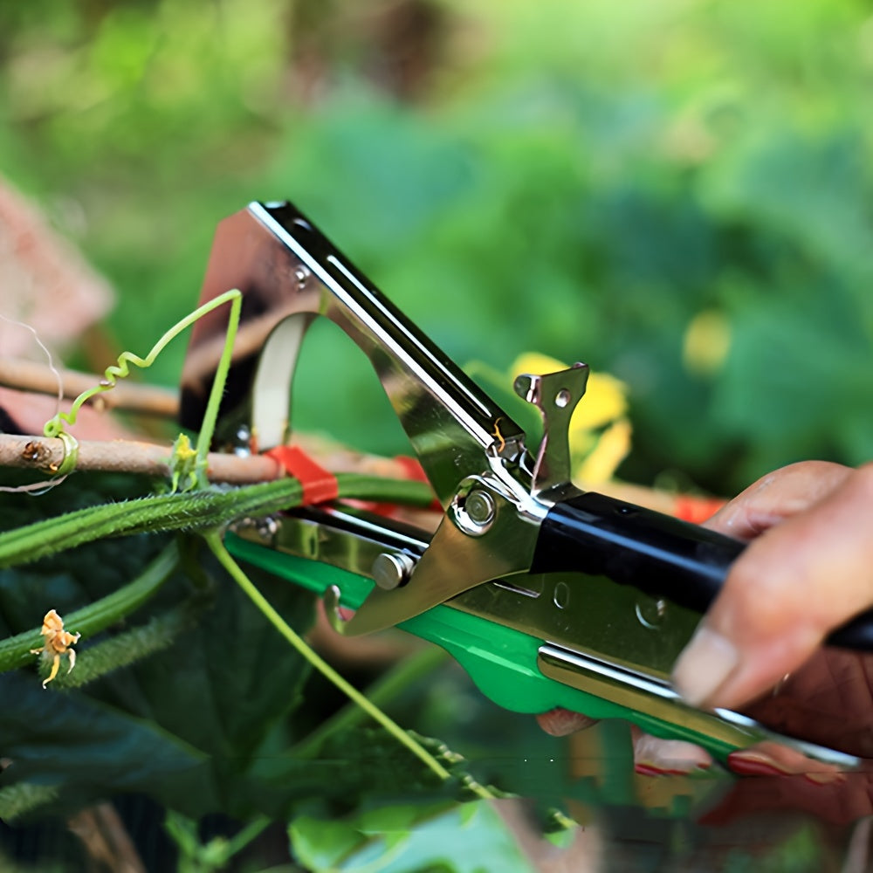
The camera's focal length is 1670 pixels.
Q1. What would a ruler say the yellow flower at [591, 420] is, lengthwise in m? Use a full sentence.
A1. Measured end to end, the yellow flower at [591, 420] is approximately 0.052 metres.

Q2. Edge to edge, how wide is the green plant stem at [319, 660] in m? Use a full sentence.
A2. The estimated width of the green plant stem at [319, 660] is 0.003 metres.

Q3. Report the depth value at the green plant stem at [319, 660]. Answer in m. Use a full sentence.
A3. The green plant stem at [319, 660] sits 0.428 metres from the camera.

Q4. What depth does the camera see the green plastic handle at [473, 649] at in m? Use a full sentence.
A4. The green plastic handle at [473, 649] sits 0.400 metres from the camera.

